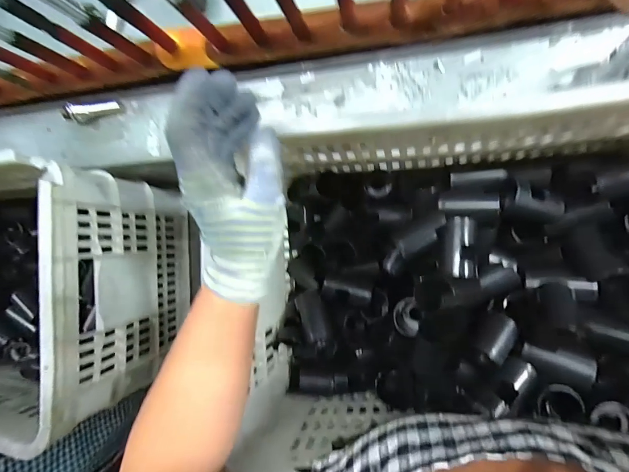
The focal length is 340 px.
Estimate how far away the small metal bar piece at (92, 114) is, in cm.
47.7
